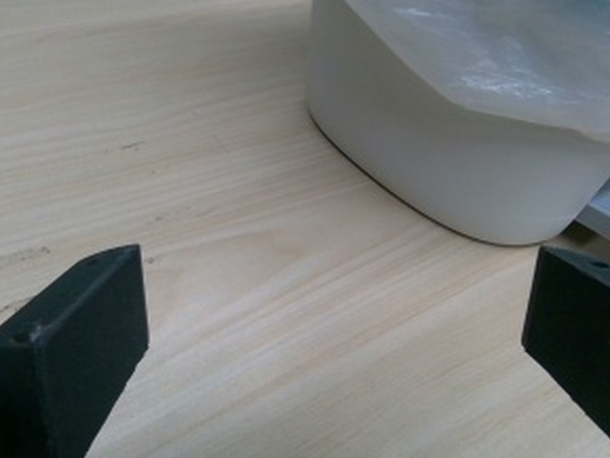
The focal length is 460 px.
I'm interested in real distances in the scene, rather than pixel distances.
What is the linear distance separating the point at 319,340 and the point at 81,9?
32.8 cm

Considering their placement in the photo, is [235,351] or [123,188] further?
[123,188]

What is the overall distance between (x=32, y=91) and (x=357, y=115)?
0.190 meters

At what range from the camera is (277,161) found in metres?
0.244

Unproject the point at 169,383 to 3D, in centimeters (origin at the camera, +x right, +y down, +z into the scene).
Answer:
(-4.6, 5.3, 15.4)

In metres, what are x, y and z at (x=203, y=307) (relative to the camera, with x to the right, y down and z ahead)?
(-0.039, 0.030, 0.177)

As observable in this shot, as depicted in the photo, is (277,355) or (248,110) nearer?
(277,355)

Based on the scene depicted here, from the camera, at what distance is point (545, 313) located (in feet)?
0.304

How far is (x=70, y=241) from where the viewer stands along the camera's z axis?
19.1 centimetres

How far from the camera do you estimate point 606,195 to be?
212 millimetres

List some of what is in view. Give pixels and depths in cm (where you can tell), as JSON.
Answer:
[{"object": "clear liner", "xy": [564, 55]}, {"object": "bin", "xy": [437, 163], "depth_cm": 20.3}]

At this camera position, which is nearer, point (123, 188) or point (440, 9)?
point (440, 9)

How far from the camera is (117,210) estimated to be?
20.6 centimetres

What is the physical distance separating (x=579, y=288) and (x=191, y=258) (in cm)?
14.6

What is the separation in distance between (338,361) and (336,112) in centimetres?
13.2

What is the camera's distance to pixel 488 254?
0.708 ft

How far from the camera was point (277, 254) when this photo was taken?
0.200 m

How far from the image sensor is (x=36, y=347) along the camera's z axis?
59mm
